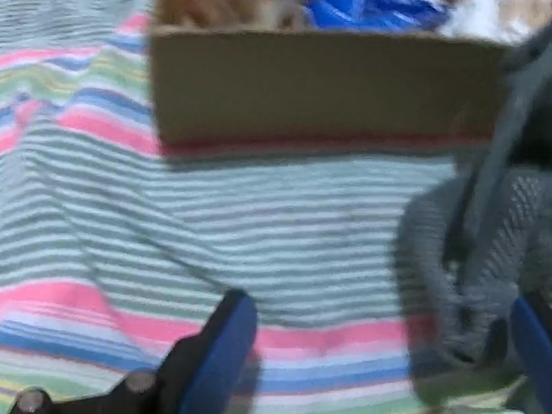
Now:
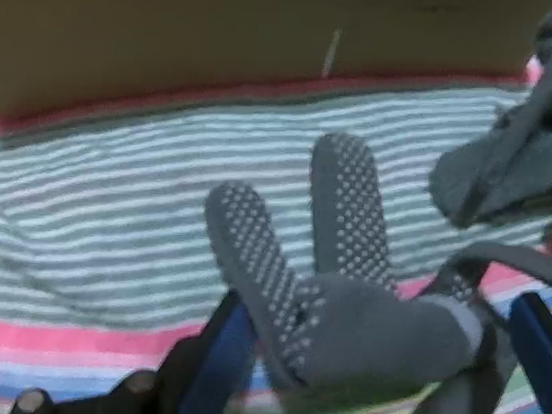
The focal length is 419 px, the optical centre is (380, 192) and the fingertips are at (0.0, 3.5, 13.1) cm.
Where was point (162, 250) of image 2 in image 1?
[335, 266]
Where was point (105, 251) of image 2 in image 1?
[290, 265]
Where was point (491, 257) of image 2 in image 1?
out of view
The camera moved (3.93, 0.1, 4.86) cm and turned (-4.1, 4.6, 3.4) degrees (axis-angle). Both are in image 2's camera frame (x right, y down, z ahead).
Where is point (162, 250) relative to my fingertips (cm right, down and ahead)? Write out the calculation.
In image 1: (335, 266)
Lens distortion: too large to triangulate
Depth by eye ≈ 11.9 cm
Right of the camera ≈ -6.9 cm
Down from the camera ≈ 1.8 cm
Offset = (right, down, depth) − fingertips = (-6.9, 1.8, 11.9) − (0.0, 3.5, 13.1) = (-6.9, -1.7, -1.2) cm
Between the fingers? no
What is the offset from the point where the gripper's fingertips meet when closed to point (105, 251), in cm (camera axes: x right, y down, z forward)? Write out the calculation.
In image 1: (290, 265)
Lens distortion: too large to triangulate
Depth by eye ≈ 11.1 cm
Right of the camera ≈ -8.7 cm
Down from the camera ≈ 1.9 cm
Offset = (right, down, depth) − fingertips = (-8.7, 1.9, 11.1) − (0.0, 3.5, 13.1) = (-8.7, -1.6, -2.0) cm
Between the fingers? no
